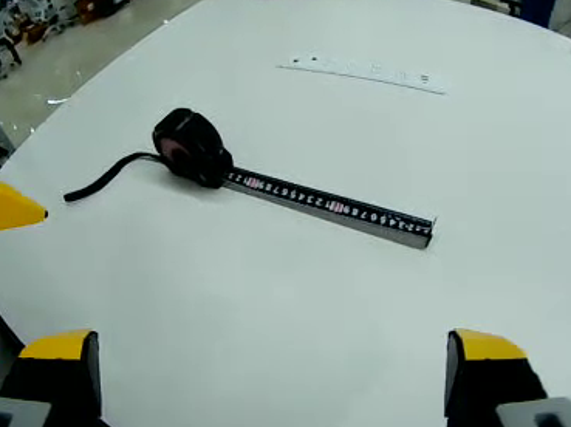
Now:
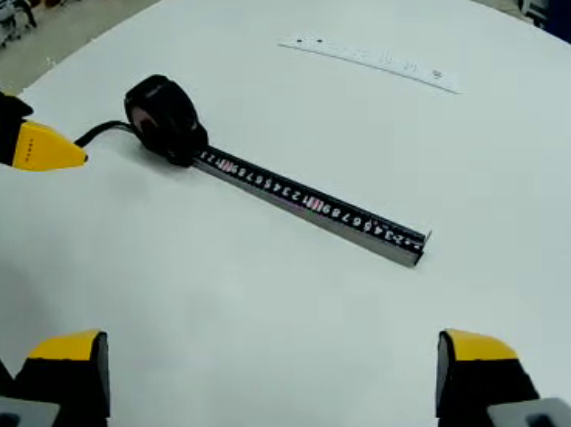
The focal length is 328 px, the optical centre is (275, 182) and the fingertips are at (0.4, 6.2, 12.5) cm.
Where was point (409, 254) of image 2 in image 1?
[420, 238]
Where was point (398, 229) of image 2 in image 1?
[409, 219]
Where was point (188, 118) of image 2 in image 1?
[215, 144]
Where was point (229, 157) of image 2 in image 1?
[255, 174]
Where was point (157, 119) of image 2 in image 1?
[188, 148]
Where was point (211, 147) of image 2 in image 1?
[237, 168]
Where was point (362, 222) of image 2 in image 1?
[378, 216]
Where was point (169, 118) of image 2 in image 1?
[199, 146]
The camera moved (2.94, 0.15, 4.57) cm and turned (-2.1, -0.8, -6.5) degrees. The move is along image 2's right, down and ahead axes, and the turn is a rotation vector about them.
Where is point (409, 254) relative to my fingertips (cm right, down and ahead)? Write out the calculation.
Same point in image 1: (420, 238)
Lens distortion: too large to triangulate
Depth: about 24.9 cm
Right of the camera: about 11.0 cm
Down from the camera: about 5.9 cm
From the fingertips = (right, down, depth) - fingertips = (11.0, 5.9, 24.9) - (0.4, 6.2, 12.5) = (10.6, -0.3, 12.4) cm
Between the fingers? no
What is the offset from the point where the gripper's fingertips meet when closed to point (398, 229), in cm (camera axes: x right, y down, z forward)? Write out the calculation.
Same point in image 1: (409, 219)
Lens distortion: too large to triangulate
Depth: about 26.1 cm
Right of the camera: about 10.4 cm
Down from the camera: about 4.0 cm
From the fingertips = (right, down, depth) - fingertips = (10.4, 4.0, 26.1) - (0.4, 6.2, 12.5) = (10.0, -2.2, 13.6) cm
Between the fingers? no
